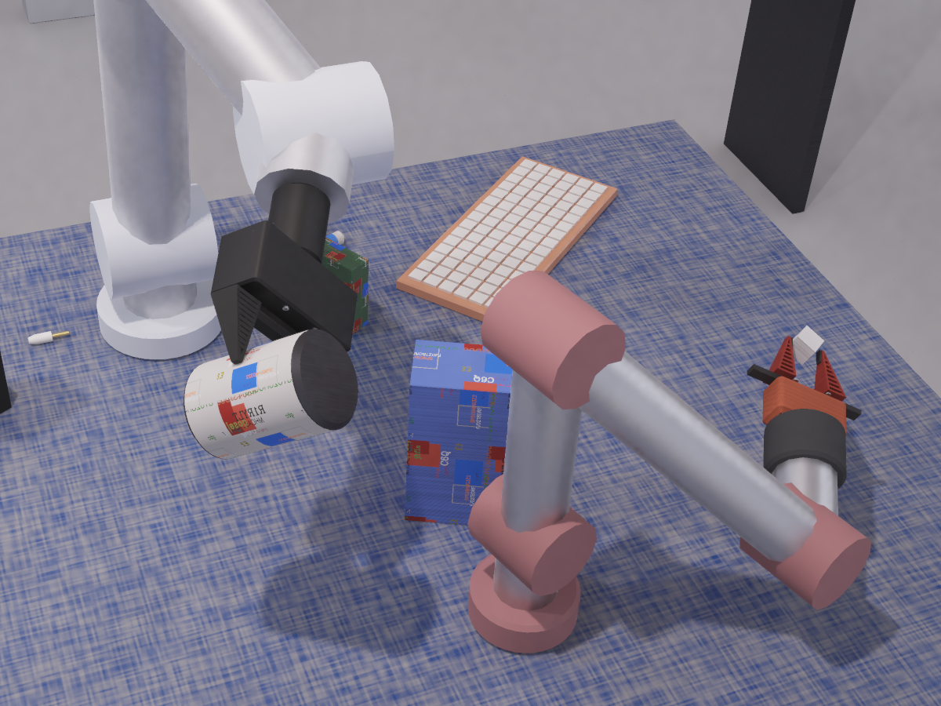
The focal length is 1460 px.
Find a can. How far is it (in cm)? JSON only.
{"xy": [271, 395], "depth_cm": 101.6}
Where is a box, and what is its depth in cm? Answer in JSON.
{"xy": [454, 429], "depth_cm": 125.9}
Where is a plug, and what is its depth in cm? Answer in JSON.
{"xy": [45, 337], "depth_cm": 149.2}
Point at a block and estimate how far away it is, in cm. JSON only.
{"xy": [805, 344], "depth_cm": 133.2}
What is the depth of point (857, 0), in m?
4.347
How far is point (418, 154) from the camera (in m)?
3.562
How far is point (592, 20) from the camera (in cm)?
415.3
